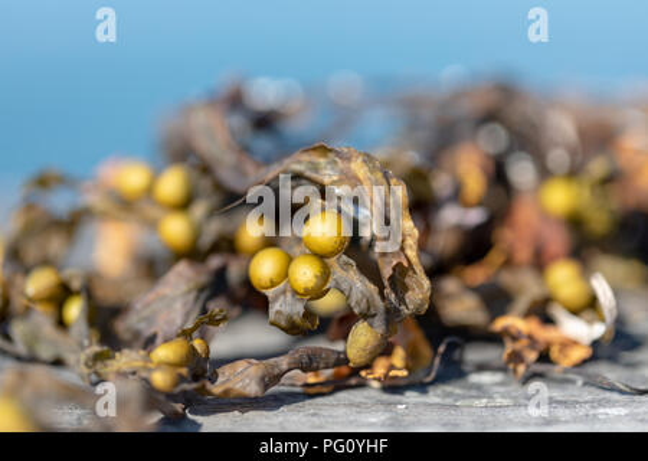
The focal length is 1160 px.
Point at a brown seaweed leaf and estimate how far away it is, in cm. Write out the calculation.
Location: (372, 205)
Edge pixels: (323, 144), (425, 310)
Apparent size = √((425 − 323)² + (310 − 144)²) = 195 px
Real size ≈ 3.2 cm
Depth = focal length × real size / apparent size = 1160 × 3.2 / 195 = 19.0 cm
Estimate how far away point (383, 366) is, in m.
0.205
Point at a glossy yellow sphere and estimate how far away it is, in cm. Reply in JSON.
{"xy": [324, 234], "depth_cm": 19.6}
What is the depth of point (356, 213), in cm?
19.8
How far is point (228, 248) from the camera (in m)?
0.234
